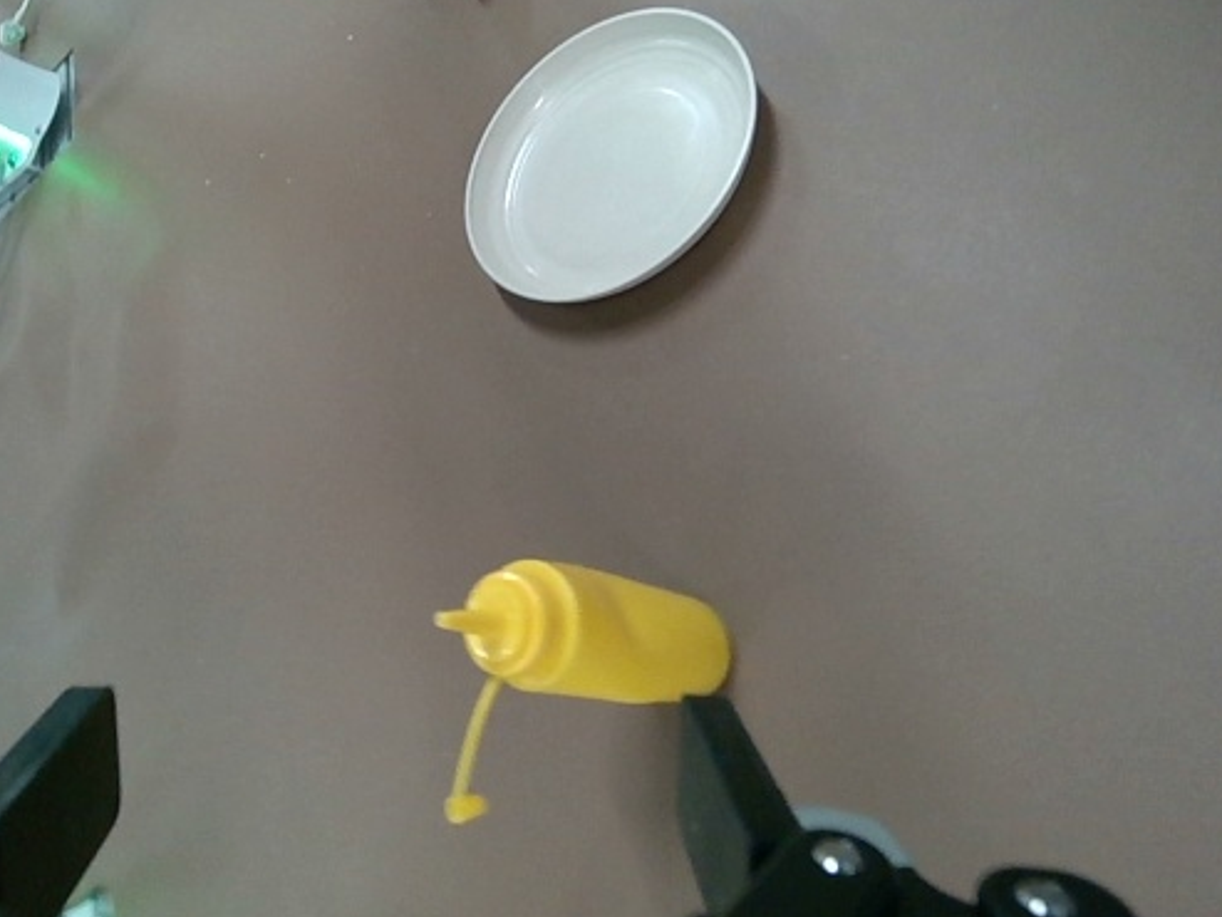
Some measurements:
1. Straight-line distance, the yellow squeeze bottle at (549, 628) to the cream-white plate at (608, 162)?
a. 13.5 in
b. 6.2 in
a
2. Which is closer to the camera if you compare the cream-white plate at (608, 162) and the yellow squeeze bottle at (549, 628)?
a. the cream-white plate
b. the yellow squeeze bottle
b
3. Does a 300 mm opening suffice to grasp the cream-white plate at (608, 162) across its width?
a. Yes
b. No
a
